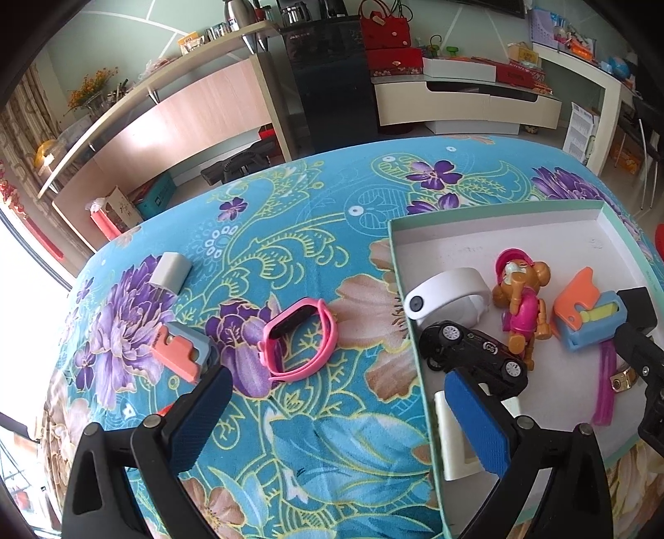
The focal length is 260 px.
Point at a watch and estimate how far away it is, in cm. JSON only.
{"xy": [286, 321], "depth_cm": 18.2}
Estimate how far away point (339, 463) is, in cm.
13.4
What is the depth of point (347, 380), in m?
0.164
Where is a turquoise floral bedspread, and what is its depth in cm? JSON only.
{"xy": [326, 455], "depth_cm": 13.8}
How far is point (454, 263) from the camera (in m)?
0.194
